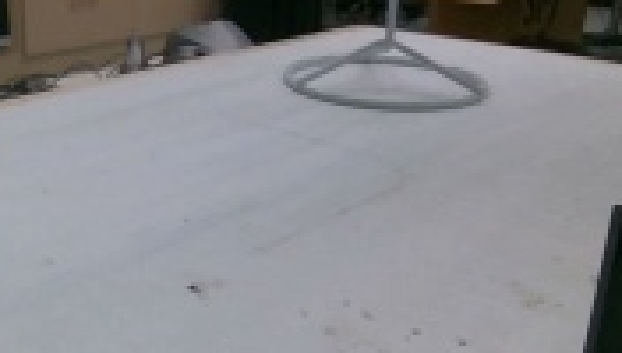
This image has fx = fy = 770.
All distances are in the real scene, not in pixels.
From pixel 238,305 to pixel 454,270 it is 3.4 in.
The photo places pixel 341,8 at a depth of 147.0 in.
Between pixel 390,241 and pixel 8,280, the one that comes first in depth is pixel 8,280.
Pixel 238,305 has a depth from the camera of 10.3 in.
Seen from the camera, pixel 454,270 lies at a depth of 11.9 in.
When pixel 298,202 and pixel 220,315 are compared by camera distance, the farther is pixel 298,202.
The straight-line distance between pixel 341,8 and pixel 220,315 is 141.0 in.
